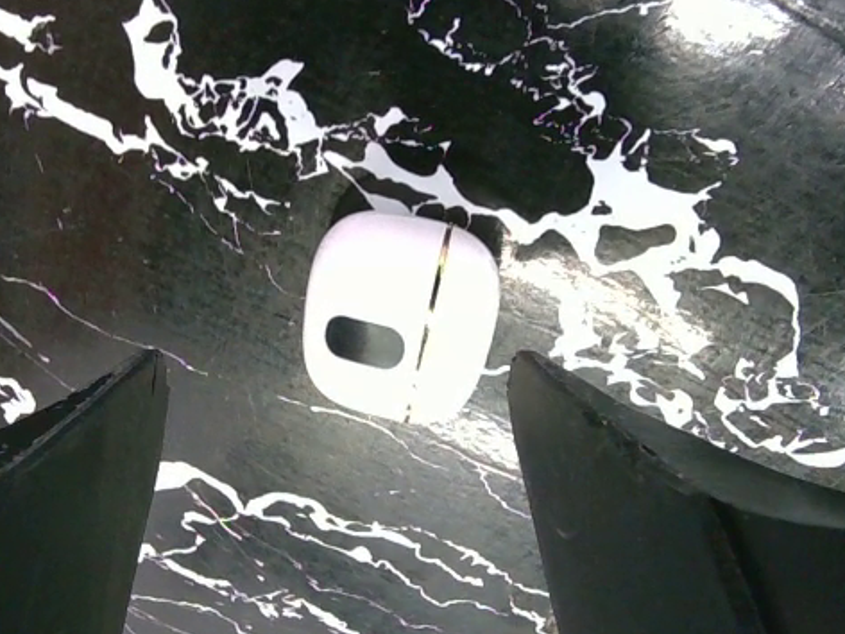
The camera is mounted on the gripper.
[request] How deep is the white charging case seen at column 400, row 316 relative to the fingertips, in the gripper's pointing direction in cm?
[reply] Along where the gripper points, the separation between its tips and the white charging case is 1.4 centimeters.
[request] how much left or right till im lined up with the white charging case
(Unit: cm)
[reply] To be in line with the white charging case, the fingertips should slide 1.5 centimeters right.
